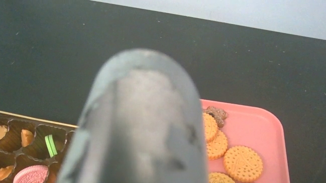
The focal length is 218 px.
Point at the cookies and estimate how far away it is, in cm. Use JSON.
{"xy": [243, 163], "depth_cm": 26.8}
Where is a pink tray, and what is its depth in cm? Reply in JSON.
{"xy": [261, 125], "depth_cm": 31.1}
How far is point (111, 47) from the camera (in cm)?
44.3
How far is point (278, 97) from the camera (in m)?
0.344
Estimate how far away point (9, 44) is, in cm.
47.2
